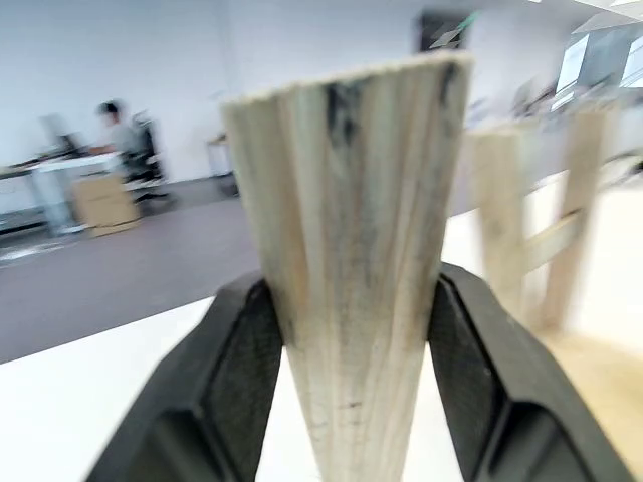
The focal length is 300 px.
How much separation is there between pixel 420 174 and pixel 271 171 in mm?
30

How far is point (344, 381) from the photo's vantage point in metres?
0.09

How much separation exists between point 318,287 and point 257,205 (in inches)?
0.92

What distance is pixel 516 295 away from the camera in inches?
9.10

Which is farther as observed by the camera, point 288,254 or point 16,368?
point 16,368

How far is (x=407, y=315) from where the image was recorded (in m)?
0.08

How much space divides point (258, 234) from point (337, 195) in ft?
0.07

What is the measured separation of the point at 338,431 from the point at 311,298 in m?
0.05

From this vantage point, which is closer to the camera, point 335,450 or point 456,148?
point 456,148

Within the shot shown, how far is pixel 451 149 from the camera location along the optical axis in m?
0.06

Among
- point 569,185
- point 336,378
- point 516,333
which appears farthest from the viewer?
point 569,185

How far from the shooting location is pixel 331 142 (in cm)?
5.8

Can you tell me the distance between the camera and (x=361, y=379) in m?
0.09

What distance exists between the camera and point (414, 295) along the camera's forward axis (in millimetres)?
74

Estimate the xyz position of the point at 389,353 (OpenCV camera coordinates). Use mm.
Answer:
(14, 26, 82)

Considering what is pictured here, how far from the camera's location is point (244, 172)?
64 millimetres

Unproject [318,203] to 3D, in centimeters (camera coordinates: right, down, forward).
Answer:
(-0.4, -1.1, 6.2)

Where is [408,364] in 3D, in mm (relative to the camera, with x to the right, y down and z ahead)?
(20, 31, 87)

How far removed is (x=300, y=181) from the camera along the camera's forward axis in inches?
2.41

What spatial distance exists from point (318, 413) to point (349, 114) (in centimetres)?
8.6

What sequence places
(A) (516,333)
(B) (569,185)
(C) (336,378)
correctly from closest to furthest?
1. (A) (516,333)
2. (C) (336,378)
3. (B) (569,185)

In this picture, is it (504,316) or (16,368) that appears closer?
(504,316)

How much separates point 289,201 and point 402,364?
5.5 centimetres
